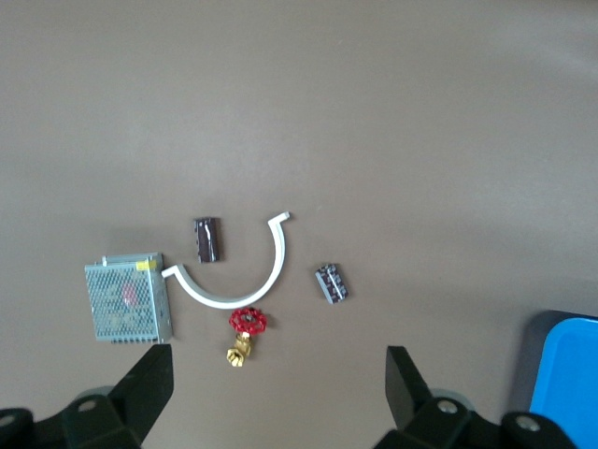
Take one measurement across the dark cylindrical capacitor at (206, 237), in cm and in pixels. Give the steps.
True size ≈ 6.2 cm
Opposite edges: (205, 217), (208, 262)
Size in pixels = √((208 - 205)² + (262 - 217)²) = 45 px
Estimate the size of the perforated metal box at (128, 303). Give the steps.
True size ≈ 12.3 cm
Opposite edges: (122, 256), (134, 341)
Size in pixels = √((134 - 122)² + (341 - 256)²) = 86 px
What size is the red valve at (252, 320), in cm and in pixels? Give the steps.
True size ≈ 5.1 cm
Opposite edges: (229, 320), (266, 320)
Size in pixels = 266 - 229 = 37 px
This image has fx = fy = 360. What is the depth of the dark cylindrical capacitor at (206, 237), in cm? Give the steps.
Depth = focal length · true size / size in pixels = 360 · 6.2 / 45 = 49.6 cm
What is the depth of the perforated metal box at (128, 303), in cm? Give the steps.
Depth = focal length · true size / size in pixels = 360 · 12.3 / 86 = 51.5 cm
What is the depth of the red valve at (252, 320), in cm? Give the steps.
Depth = focal length · true size / size in pixels = 360 · 5.1 / 37 = 49.6 cm
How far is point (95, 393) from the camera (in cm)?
11.0
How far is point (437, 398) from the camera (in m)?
0.111
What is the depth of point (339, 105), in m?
0.474
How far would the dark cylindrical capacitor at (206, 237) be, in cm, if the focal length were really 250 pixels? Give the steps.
Depth = focal length · true size / size in pixels = 250 · 6.2 / 45 = 34.4 cm
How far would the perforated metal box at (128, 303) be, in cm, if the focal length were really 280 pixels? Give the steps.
Depth = focal length · true size / size in pixels = 280 · 12.3 / 86 = 40.0 cm
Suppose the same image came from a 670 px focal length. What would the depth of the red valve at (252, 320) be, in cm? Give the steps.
Depth = focal length · true size / size in pixels = 670 · 5.1 / 37 = 92.4 cm
